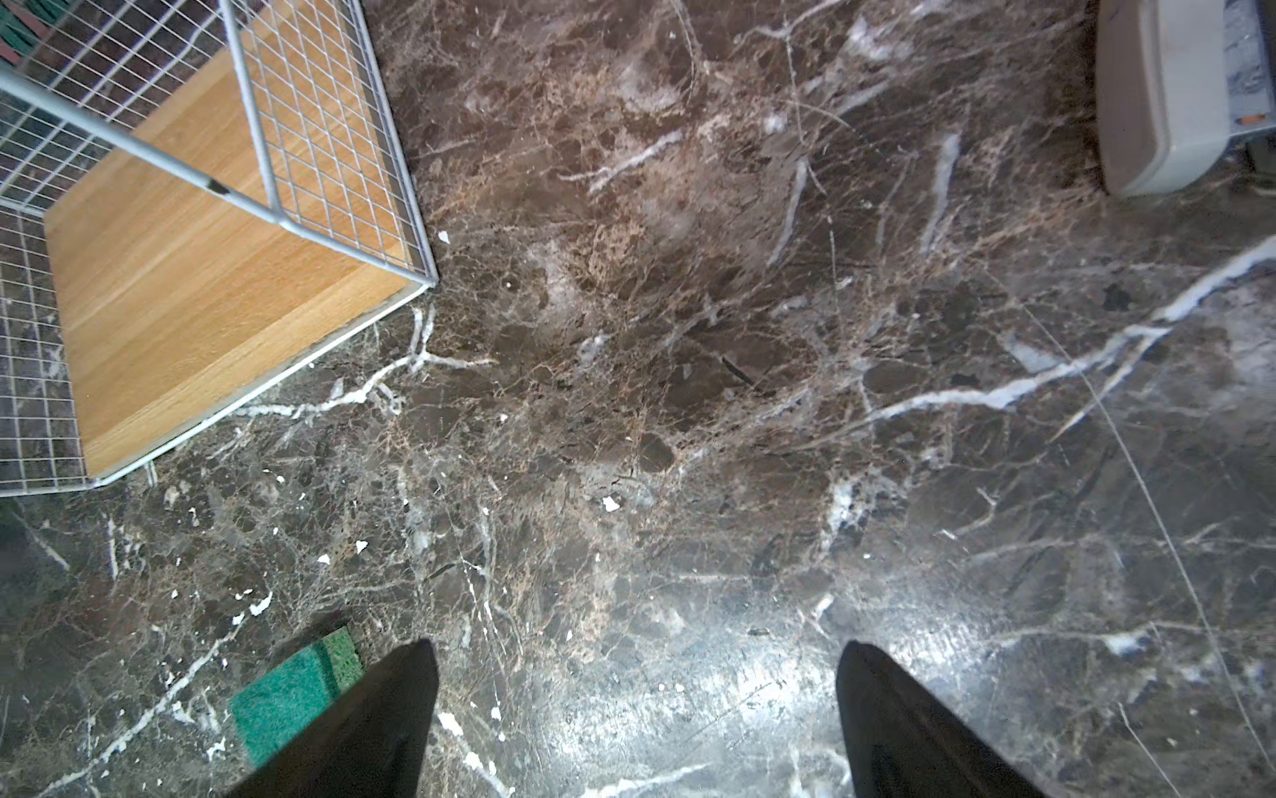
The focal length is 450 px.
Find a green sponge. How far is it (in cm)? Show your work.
Pixel: (290, 696)
Edge pixels: (240, 736), (354, 648)
Apparent span = sqrt((354 - 240)^2 + (736 - 648)^2) = 144 px
True span ≈ 7.6 cm
Depth = focal length * true span / apparent span = 450 * 7.6 / 144 = 23.8 cm
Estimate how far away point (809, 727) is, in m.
0.181
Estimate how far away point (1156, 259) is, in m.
0.153
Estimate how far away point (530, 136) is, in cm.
22.5
